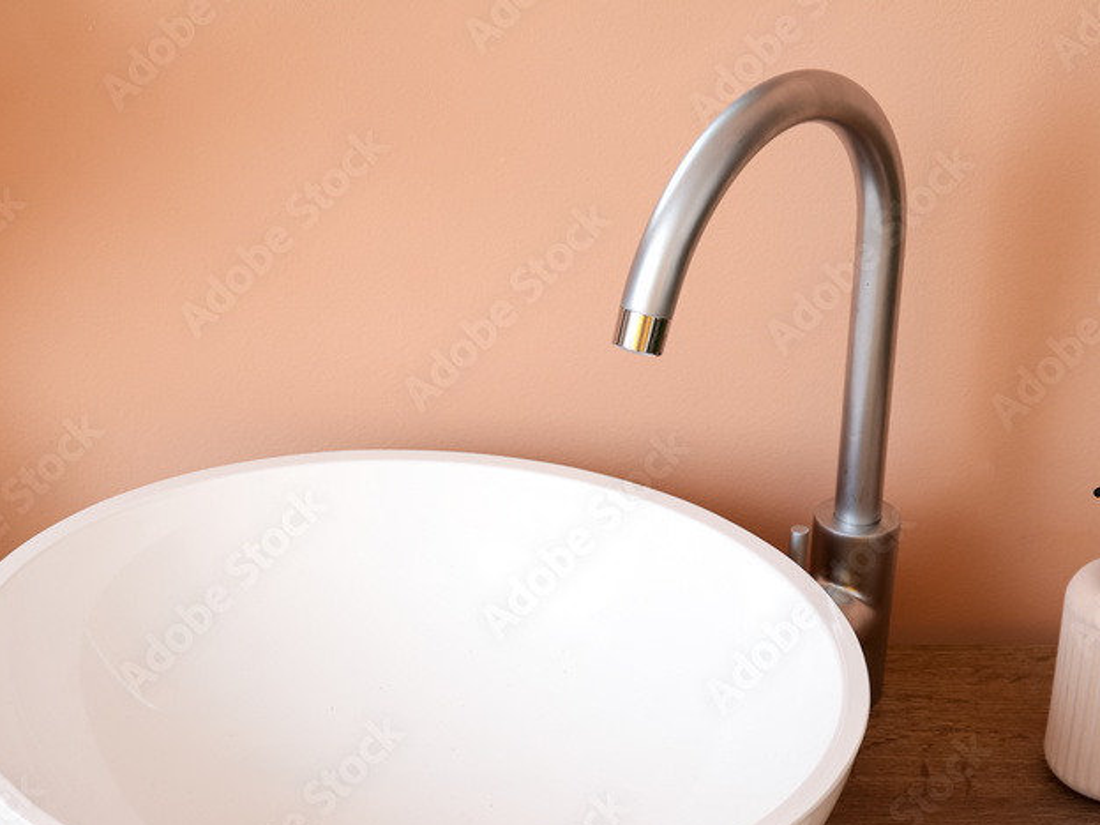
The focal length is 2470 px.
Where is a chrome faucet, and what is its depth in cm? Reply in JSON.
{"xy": [864, 408], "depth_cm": 116.7}
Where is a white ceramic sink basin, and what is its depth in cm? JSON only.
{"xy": [405, 734], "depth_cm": 121.6}
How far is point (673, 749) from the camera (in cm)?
115.9
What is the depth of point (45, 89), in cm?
121.6
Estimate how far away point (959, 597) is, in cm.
133.1
